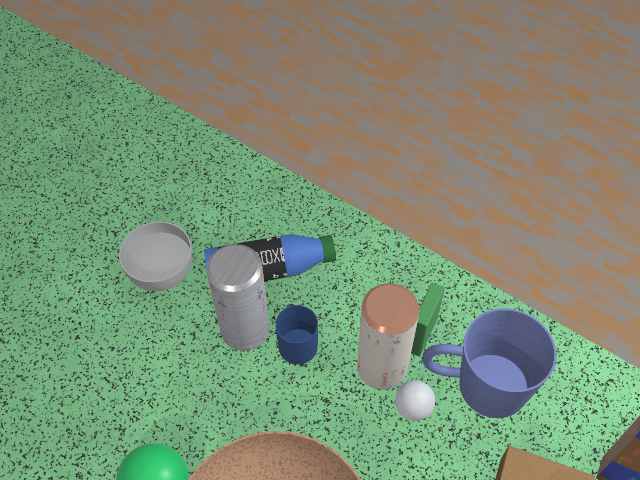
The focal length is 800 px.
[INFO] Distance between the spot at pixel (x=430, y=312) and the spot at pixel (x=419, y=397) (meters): 0.084
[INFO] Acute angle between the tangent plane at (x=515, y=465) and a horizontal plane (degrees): 0
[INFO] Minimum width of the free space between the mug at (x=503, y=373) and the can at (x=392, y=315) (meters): 0.012
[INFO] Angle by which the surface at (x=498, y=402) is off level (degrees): 85
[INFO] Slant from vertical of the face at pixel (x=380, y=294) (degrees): 89
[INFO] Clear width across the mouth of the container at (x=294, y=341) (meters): 0.041
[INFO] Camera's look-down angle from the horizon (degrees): 56
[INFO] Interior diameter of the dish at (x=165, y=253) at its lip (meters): 0.078
